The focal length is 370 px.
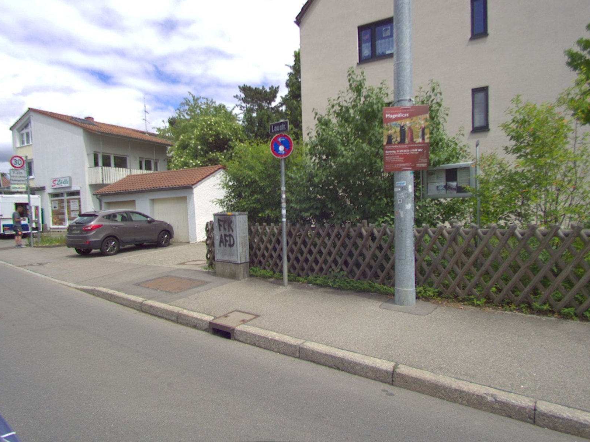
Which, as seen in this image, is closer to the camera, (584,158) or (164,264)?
(584,158)

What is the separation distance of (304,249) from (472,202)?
10.3 feet

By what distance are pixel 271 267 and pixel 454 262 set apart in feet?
11.2

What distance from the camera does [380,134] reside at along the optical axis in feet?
18.7

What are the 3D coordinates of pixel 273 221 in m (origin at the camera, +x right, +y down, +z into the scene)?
(-0.46, 0.00, 7.82)

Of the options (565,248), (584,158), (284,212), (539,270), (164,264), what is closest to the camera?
(565,248)

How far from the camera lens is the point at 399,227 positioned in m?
5.20

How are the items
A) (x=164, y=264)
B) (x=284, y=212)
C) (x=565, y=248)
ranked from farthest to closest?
(x=164, y=264), (x=284, y=212), (x=565, y=248)

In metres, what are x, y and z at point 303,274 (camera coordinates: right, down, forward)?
(0.15, 0.95, 6.71)

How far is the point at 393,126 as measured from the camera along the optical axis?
5.07 metres

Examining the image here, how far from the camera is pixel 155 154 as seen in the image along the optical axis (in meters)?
32.4

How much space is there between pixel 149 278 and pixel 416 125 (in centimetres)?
635

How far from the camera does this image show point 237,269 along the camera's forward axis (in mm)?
7142

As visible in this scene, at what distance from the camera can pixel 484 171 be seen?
19.8ft

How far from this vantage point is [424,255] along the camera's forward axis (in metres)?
5.29

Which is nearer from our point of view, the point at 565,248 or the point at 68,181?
the point at 565,248

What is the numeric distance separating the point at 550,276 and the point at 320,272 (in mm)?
3277

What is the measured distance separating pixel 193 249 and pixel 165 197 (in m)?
3.84

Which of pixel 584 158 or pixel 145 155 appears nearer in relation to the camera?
pixel 584 158

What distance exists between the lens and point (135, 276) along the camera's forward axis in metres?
8.57

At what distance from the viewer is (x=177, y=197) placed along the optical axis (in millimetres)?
16305

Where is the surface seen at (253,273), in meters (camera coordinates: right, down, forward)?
(-0.84, 1.02, 7.37)

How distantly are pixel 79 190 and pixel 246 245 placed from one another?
24828 millimetres
